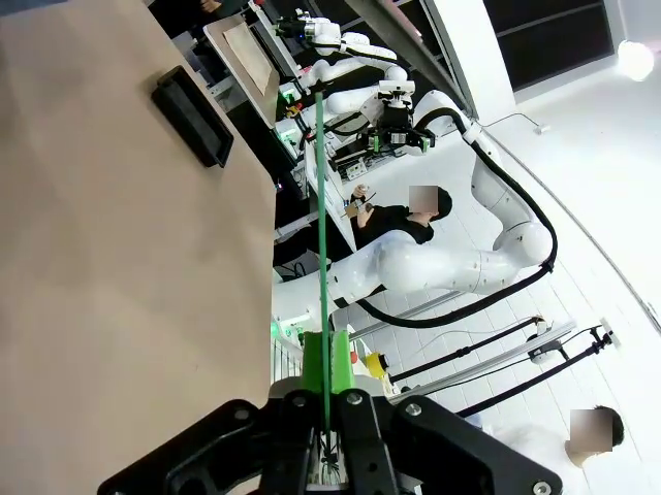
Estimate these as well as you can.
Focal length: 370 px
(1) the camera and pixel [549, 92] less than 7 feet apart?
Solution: no
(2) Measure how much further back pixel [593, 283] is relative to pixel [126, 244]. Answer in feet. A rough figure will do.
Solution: 7
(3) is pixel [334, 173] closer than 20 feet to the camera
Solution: yes
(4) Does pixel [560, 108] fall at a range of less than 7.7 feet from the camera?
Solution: no
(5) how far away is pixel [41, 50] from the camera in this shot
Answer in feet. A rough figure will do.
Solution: 1
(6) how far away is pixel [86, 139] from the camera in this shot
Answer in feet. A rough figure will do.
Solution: 1
